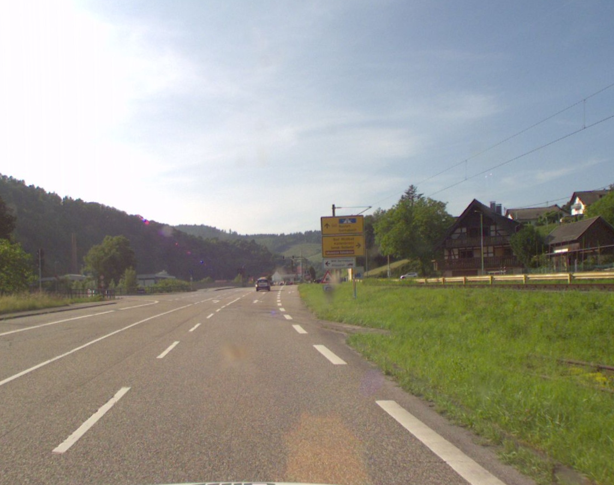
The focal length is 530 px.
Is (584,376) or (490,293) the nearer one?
(584,376)

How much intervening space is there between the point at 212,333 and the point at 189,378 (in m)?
6.75

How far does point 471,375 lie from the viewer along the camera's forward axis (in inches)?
289

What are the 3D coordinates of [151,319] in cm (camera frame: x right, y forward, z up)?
(-588, 1895, -282)

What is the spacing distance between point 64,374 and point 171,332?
21.8ft

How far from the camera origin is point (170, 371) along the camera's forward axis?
321 inches

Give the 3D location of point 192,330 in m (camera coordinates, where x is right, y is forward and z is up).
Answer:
(-3.43, 15.15, -2.56)

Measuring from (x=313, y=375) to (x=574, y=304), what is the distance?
8.33m

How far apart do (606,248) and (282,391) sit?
56.5m

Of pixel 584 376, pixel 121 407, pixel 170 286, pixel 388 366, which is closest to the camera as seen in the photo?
pixel 121 407

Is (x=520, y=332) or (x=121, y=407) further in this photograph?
(x=520, y=332)

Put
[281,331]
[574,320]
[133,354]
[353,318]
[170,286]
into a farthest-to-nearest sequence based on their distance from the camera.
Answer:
1. [170,286]
2. [353,318]
3. [281,331]
4. [574,320]
5. [133,354]

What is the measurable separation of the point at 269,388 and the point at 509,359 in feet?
14.6

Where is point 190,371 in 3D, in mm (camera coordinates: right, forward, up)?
(-1898, 8144, -2033)

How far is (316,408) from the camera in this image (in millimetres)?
6051

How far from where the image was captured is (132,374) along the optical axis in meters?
7.79

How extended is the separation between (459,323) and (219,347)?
6.65 meters

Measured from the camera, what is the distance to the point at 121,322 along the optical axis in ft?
57.1

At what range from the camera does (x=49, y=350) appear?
10.3 metres

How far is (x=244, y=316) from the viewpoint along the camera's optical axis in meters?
20.9

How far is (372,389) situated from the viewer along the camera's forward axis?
7170 mm

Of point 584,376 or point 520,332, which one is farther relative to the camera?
point 520,332

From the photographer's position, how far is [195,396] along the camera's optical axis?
6.43 metres
